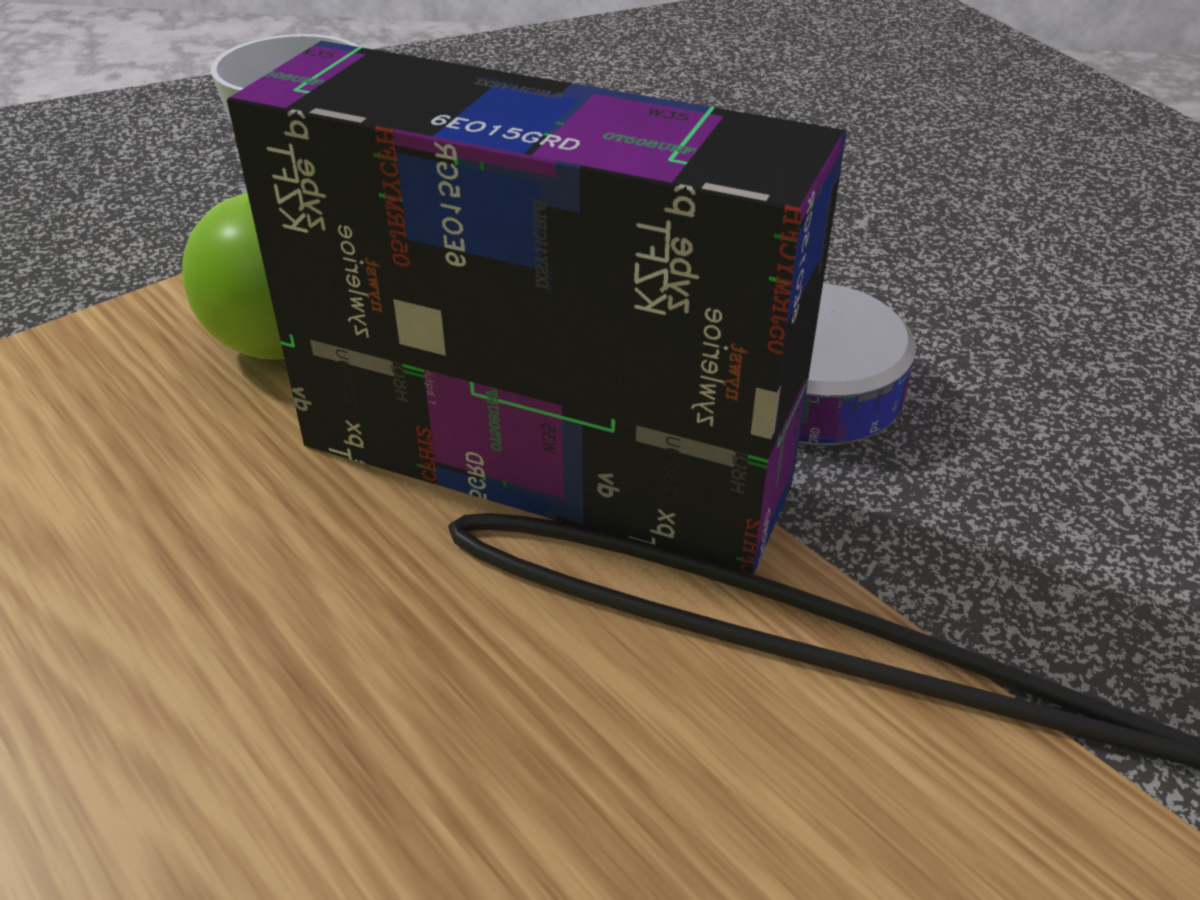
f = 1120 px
closer: the spot at pixel 775,454 or the spot at pixel 805,178:
spot at pixel 805,178
point-to-point distance the spot at pixel 496,198–the box @ 544,287 (mm):
34
dist the spot at pixel 846,607 to the spot at pixel 205,544 (mm):
248
measured depth of the box @ 544,287 (mm):
378
far object the spot at pixel 1091,128 vs the spot at pixel 846,607:
spot at pixel 1091,128
the spot at pixel 496,198 depth (from camera) (mm):
363
camera depth of the spot at pixel 205,544 (mm):
439
the spot at pixel 475,181 range from camera (mm):
362
